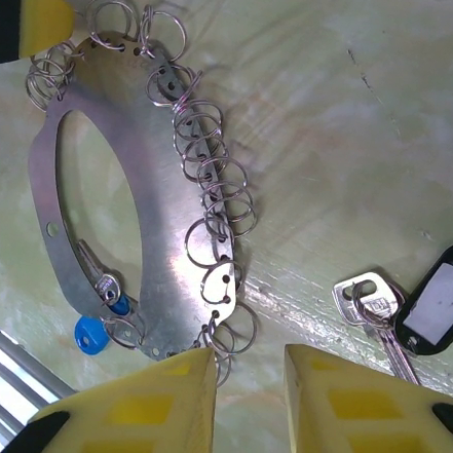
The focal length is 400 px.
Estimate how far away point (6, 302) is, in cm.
26.0
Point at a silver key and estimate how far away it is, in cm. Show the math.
Pixel: (106, 284)
Edge pixels: (77, 243), (118, 300)
Apparent span = √((118 - 77)² + (300 - 243)²) = 70 px
True span ≈ 4.1 cm
Depth = focal length · true span / apparent span = 400 · 4.1 / 70 = 23.4 cm
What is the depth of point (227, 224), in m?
0.189
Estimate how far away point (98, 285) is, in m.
0.224
